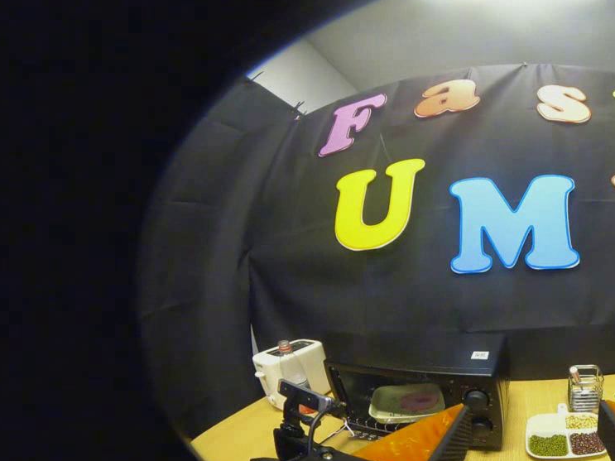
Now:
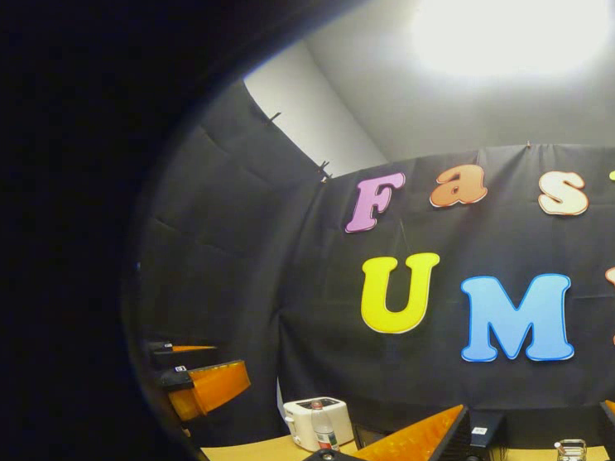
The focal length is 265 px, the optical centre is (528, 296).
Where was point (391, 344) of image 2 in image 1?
[370, 264]
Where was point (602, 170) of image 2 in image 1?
[605, 88]
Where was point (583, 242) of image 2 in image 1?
[586, 149]
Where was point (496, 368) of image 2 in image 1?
[491, 280]
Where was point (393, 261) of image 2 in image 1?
[372, 173]
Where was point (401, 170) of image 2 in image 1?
[383, 92]
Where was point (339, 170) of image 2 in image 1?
[314, 106]
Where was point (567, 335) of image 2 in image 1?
[572, 240]
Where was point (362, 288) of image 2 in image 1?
[336, 206]
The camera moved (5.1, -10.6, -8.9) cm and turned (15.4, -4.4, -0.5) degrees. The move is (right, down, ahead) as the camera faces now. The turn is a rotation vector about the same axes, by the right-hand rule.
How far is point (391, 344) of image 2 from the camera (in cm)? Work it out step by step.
Same point in image 1: (370, 264)
Lens distortion: too large to triangulate
Depth by eye ~ 79.3 cm
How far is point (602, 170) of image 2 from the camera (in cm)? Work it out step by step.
Same point in image 1: (605, 88)
Lens distortion: too large to triangulate
Depth by eye ~ 91.9 cm
